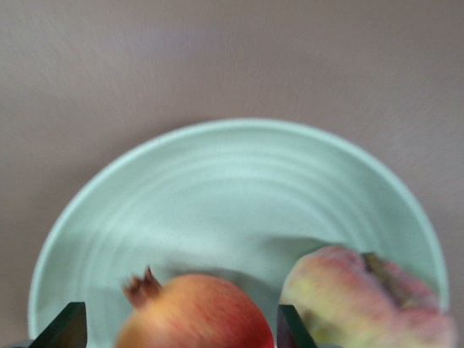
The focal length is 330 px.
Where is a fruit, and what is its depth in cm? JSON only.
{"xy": [195, 335], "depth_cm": 14.3}
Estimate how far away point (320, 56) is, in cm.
17.9
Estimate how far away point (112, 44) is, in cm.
17.4
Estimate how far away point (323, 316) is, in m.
0.149
